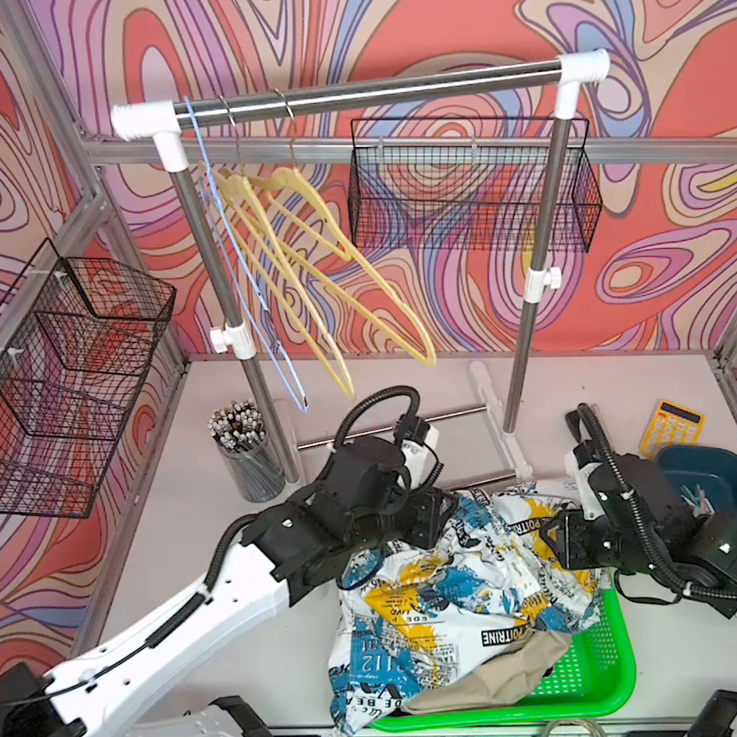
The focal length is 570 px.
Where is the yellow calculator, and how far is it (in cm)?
(670, 424), 109.1 cm
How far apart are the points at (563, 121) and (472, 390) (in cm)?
59.6
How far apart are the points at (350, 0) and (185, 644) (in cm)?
81.7
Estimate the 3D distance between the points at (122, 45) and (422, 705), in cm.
99.1
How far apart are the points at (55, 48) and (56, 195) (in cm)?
19.6
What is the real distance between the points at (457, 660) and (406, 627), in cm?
7.6
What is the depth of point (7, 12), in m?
0.746
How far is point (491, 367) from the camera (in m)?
1.164
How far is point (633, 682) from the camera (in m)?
0.731
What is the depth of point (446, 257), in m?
1.093
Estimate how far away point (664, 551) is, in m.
0.531
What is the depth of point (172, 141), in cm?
51.2
